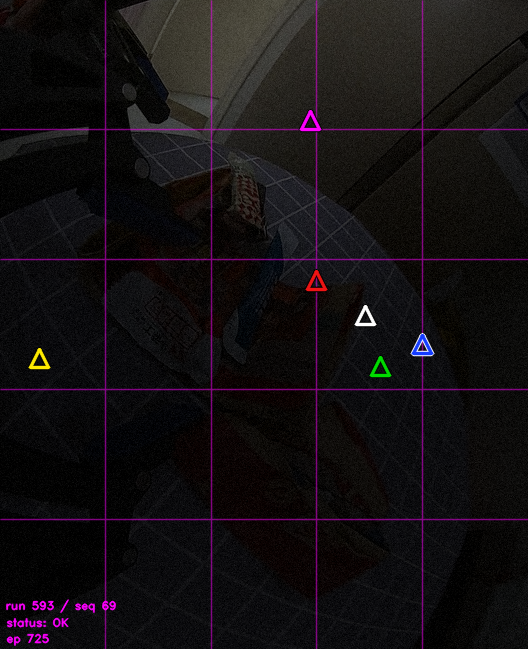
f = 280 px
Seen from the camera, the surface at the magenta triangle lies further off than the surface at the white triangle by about 40.0 cm.
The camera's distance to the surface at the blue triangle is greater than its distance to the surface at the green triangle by 4.9 cm.
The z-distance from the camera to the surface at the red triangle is 22.0 cm.
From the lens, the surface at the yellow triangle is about 10.3 cm away.
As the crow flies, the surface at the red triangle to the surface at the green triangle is 8.8 cm.
